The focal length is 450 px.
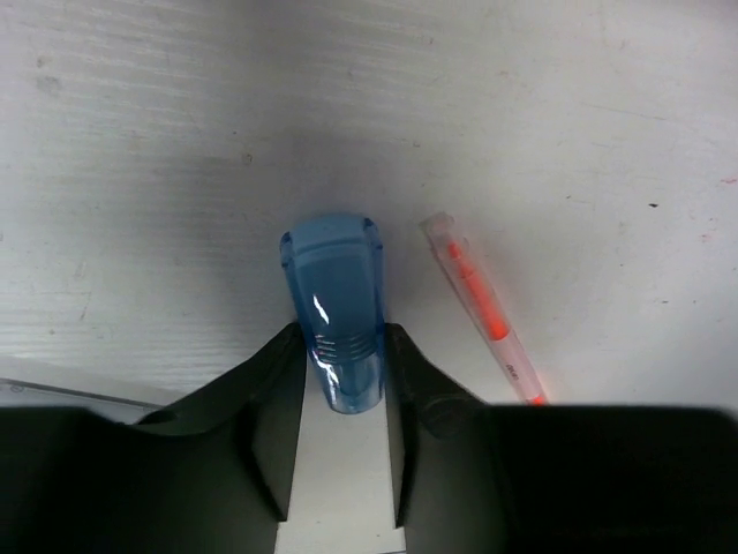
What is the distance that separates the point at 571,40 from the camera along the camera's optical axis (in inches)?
3.93

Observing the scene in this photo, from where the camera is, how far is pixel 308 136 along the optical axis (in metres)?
0.10

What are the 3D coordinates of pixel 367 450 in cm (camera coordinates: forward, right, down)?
(21.0, 0.3, 7.8)

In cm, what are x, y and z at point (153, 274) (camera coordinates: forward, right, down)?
(12.3, -5.6, -0.2)

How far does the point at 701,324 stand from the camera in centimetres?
18.5

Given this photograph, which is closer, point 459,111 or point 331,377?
point 459,111

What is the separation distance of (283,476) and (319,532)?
198 mm

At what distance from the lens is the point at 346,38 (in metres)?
0.09

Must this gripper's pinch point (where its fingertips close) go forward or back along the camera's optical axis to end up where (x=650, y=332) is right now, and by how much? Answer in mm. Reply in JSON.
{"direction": "forward", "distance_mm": 34}

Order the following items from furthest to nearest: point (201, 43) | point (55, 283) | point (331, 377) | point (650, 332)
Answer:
point (650, 332), point (331, 377), point (55, 283), point (201, 43)

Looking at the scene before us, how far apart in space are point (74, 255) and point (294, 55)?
0.07 m

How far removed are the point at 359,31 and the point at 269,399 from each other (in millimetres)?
76

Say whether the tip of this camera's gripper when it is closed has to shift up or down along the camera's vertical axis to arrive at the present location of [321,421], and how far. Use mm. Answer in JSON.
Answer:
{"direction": "down", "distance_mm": 41}

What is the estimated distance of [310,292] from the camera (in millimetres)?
123

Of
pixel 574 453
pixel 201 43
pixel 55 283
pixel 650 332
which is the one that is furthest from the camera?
pixel 650 332

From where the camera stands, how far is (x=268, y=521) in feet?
0.29

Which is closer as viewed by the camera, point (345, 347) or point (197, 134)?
point (197, 134)

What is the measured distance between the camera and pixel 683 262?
0.514ft

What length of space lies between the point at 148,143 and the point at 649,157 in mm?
130

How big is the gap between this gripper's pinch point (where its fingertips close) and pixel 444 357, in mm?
44

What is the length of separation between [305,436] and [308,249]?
0.11 m

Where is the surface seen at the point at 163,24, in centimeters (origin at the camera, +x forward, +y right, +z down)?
(8.5, -3.8, -4.9)

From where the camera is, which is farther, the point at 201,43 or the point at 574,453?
the point at 201,43

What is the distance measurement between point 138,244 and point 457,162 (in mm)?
85

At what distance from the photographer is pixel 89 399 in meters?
0.15

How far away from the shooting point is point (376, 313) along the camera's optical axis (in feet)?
0.44

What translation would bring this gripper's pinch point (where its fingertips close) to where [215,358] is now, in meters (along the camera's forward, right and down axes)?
(0.001, -0.043, 0.009)
